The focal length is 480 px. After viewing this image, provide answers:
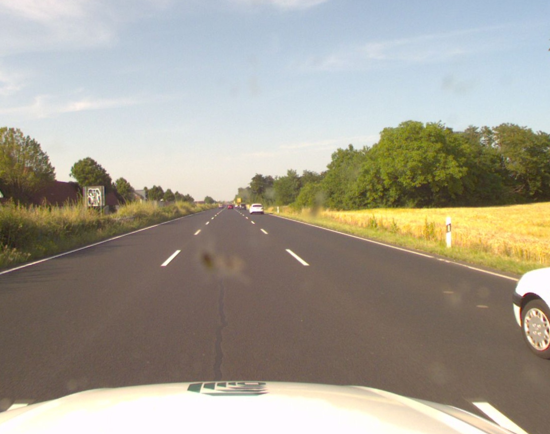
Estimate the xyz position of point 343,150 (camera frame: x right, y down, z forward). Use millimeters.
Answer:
(10677, -10794, 79900)

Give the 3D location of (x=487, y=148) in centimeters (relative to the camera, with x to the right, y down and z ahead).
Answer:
(2776, -903, 6718)

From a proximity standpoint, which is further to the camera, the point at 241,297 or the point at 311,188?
the point at 311,188

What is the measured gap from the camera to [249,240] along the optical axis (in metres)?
19.1

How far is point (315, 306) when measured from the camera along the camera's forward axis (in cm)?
714

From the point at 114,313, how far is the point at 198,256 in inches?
271

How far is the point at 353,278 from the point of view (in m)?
9.75

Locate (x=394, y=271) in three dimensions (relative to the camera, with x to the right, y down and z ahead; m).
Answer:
(2.48, 1.14, 10.64)

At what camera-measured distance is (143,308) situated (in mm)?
6832

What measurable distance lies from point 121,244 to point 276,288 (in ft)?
36.1

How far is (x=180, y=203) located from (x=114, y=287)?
59858mm

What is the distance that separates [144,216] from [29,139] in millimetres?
31412

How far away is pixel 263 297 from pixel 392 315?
6.80ft

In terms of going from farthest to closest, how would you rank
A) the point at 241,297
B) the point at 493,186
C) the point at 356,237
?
the point at 493,186, the point at 356,237, the point at 241,297

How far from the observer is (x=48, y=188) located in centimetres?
6899

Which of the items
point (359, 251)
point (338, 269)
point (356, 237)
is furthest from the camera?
point (356, 237)

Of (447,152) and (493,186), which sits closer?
(447,152)

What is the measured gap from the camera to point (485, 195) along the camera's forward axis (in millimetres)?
66218

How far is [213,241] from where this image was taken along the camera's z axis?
61.9ft

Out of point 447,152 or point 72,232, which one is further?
point 447,152

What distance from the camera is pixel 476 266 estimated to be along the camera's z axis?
11.5 m

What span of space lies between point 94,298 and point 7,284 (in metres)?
2.53

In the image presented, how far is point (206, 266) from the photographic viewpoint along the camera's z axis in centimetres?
1140
